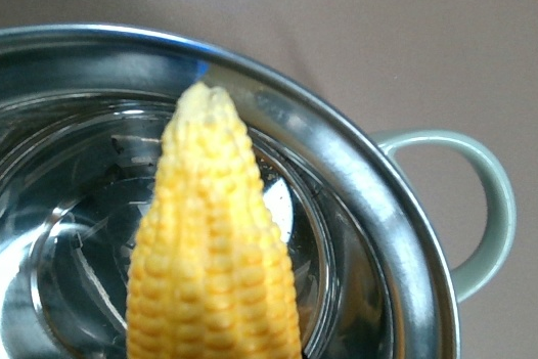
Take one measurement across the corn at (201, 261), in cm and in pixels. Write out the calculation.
Real span ≈ 3.9 cm
Edges: (131, 261), (289, 261)
Apparent span = 289 - 131 = 158 px
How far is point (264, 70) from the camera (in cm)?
10.9
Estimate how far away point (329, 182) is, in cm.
12.8
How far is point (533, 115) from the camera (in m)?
0.263
